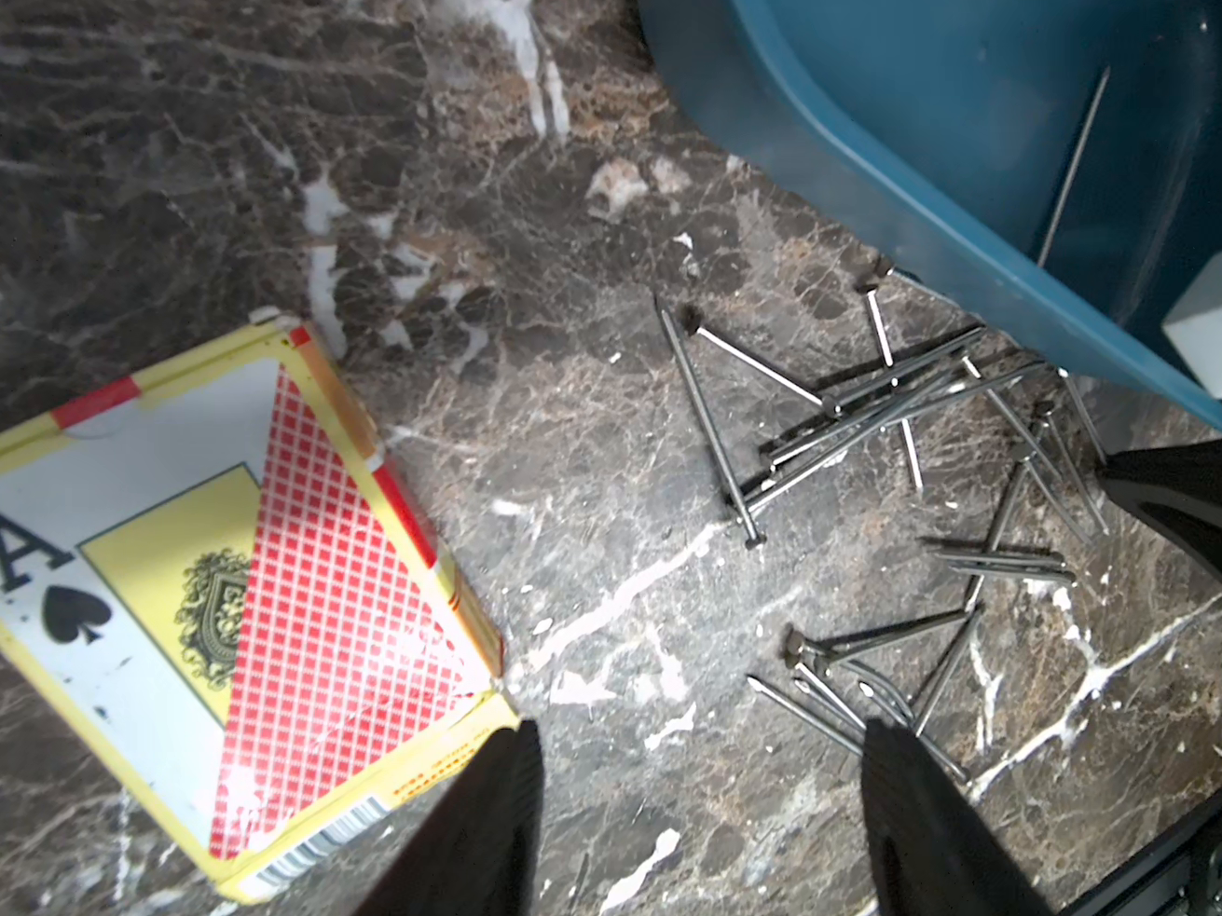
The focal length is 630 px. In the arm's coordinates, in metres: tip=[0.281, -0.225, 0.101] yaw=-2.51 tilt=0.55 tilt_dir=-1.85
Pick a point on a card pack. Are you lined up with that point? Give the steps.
Card pack: at (214, 594)
Where the gripper would land: (568, 555)
Gap right in the image ≈ -0.073 m
Gap up in the image ≈ 0.012 m, ignoring height (the point only appears below the landing spot because of the viewpoint)
Image right, in the arm's axes = (cos(yaw), sin(yaw)) = (cos(-2.51), sin(-2.51)) = (-0.807, -0.590)
Image up, in the arm's axes = (-sin(yaw), cos(yaw)) = (0.590, -0.807)
Move = gap right × image right + gap up × image up = -0.073 × (-0.807, -0.590) + 0.012 × (0.590, -0.807) = (0.066, 0.033) m
New position = tip + move = (0.281, -0.225) + (0.066, 0.033) = (0.347, -0.192) m
Length of the move = √(0.066² + 0.033²) = 0.074 m
Lined up (within 0.02 m)? 0.074 ≥ 0.02, so no
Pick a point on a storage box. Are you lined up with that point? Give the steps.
Storage box: at (989, 3)
Where the gripper would land: (568, 555)
Gap right in the image ≈ 0.137 m
Gap up in the image ≈ 0.152 m
Image right, in the arm's axes = (cos(yaw), sin(yaw)) = (cos(-2.51), sin(-2.51)) = (-0.807, -0.590)
Image up, in the arm's axes = (-sin(yaw), cos(yaw)) = (0.590, -0.807)
Move = gap right × image right + gap up × image up = 0.137 × (-0.807, -0.590) + 0.152 × (0.590, -0.807) = (-0.021, -0.203) m
New position = tip + move = (0.281, -0.225) + (-0.021, -0.203) = (0.260, -0.428) m
Length of the move = √((-0.021)² + (-0.203)²) = 0.204 m
Lined up (within 0.02 m)? 0.204 ≥ 0.02, so no
